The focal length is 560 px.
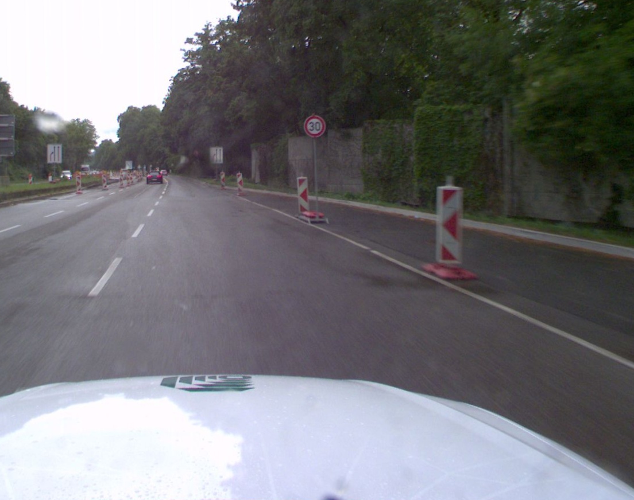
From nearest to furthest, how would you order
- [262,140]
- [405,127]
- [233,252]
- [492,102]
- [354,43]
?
[233,252], [492,102], [405,127], [354,43], [262,140]

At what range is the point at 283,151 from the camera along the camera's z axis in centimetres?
4490

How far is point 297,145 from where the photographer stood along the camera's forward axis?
120 ft

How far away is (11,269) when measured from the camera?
8.04m

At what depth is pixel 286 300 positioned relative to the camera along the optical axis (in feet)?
21.9

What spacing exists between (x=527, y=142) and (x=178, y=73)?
67.8 meters

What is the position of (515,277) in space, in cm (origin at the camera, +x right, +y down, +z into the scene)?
(257, 29, 843)

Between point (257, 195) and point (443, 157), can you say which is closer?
point (443, 157)

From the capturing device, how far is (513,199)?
18.3 metres

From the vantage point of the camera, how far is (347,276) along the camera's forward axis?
8.21 metres

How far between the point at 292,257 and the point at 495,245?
4.00 metres

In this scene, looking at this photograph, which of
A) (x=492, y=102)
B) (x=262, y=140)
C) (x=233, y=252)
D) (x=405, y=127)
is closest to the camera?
(x=233, y=252)

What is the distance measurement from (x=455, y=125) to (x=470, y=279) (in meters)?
14.9

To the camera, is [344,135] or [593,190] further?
[344,135]

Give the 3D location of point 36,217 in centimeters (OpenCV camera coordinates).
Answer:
(-950, -97, 1745)

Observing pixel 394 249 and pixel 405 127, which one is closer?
pixel 394 249

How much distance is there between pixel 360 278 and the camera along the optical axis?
26.1ft

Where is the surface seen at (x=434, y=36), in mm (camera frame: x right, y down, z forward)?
(4603, -8569, 23057)

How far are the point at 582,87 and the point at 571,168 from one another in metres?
7.73

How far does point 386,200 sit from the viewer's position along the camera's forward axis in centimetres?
2251

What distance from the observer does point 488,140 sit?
2117 centimetres

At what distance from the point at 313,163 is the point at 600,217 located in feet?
68.1

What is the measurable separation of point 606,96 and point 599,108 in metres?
0.29
